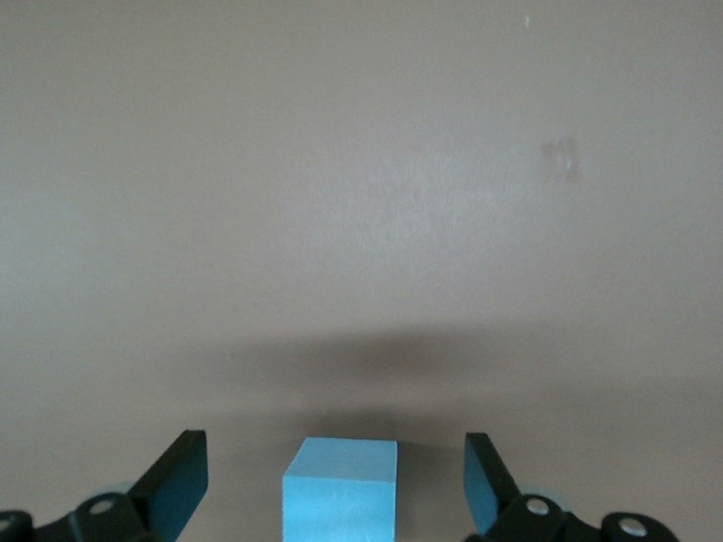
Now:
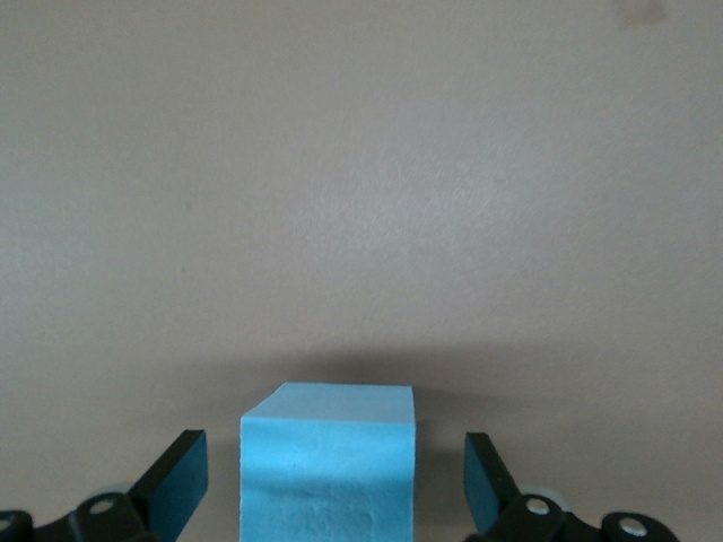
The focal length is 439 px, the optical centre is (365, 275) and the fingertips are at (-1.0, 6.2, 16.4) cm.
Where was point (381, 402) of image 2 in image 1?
[374, 458]
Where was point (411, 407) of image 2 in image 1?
[395, 462]
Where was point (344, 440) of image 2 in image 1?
[349, 492]
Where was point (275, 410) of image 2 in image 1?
[304, 468]
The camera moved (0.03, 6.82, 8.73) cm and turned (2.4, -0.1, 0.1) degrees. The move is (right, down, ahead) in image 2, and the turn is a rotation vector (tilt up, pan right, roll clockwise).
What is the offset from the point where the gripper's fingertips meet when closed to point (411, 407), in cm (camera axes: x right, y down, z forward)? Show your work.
Same point in image 1: (395, 462)
Lens distortion: small
Corrected for the turn = (395, 462) rotated by (-2.4, 0.1, -0.1) degrees = (397, 484)
Disparity in y = 484 - 407 = 77 px
Pixels from centre = 484 - 275 = 209 px
Depth = (focal length × move down - pixels from centre × move ahead) / disparity = (439 × 6.82 - 209 × 8.73) / 77 = (2993.98 - 1824.57) / 77 = 1169.41 / 77 = 15.2 cm
Right of the camera = (x - centre x) × depth / focal length = (411 - 365) × 15.2 / 439 = 1.6 cm
Down from the camera = (y - centre y) × depth / focal length = (407 - 275) × 15.2 / 439 = 4.6 cm
Offset = (right, down, depth) - fingertips = (1.6, 4.6, 15.2) - (-1.0, 6.2, 16.4) = (2.6, -1.6, -1.2) cm
Between the fingers? maybe
